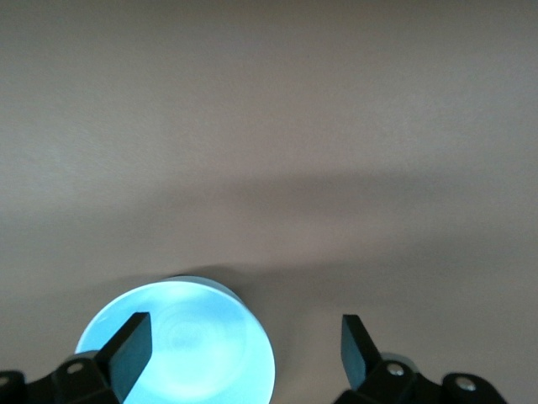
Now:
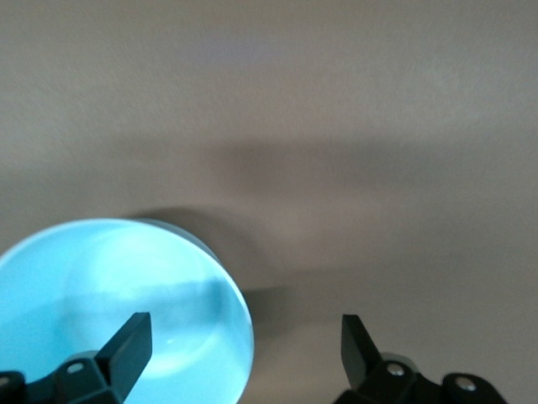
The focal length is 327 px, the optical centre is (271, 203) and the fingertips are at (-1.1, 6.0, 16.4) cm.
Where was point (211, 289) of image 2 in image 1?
[239, 328]
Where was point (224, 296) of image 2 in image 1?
[250, 332]
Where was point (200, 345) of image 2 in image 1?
[232, 372]
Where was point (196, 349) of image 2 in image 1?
[229, 375]
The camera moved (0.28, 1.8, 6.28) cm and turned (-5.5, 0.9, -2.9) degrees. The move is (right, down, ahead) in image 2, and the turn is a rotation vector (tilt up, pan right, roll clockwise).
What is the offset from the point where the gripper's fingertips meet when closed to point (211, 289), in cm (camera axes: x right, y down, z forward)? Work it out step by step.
Match in image 1: (239, 328)
Lens distortion: small
Without the rotation = (239, 328) rotated by (5.5, -0.9, 2.9) degrees = (230, 292)
Parallax in x = 230 − 211 = 19 px
Pixels from centre = 230 − 271 = -41 px
Depth = (focal length × move right − pixels from centre × move ahead) / parallax = (327 × 0.28 − (-41) × 6.28) / 19 = (91.56 − (-257.48)) / 19 = 349.04 / 19 = 18.4 cm
Right of the camera = (x − centre x) × depth / focal length = (211 − 271) × 18.4 / 327 = -3.4 cm
Down from the camera = (y − centre y) × depth / focal length = (289 − 203) × 18.4 / 327 = 4.8 cm
Offset = (right, down, depth) − fingertips = (-3.4, 4.8, 18.4) − (-1.1, 6.0, 16.4) = (-2.3, -1.2, 2.0) cm
Would the fingertips close on that exact spot? no
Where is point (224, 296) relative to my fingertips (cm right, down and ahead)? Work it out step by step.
Match in image 1: (250, 332)
Lens distortion: small
Without the rotation = (250, 332) rotated by (5.5, -0.9, 2.9) degrees = (240, 296)
Parallax in x = 240 − 224 = 16 px
Pixels from centre = 240 − 271 = -31 px
Depth = (focal length × move right − pixels from centre × move ahead) / parallax = (327 × 0.28 − (-31) × 6.28) / 16 = (91.56 − (-194.68)) / 16 = 286.24 / 16 = 17.9 cm
Right of the camera = (x − centre x) × depth / focal length = (224 − 271) × 17.9 / 327 = -2.6 cm
Down from the camera = (y − centre y) × depth / focal length = (296 − 203) × 17.9 / 327 = 5.1 cm
Offset = (right, down, depth) − fingertips = (-2.6, 5.1, 17.9) − (-1.1, 6.0, 16.4) = (-1.5, -0.9, 1.5) cm
Would the fingertips close on that exact spot? no
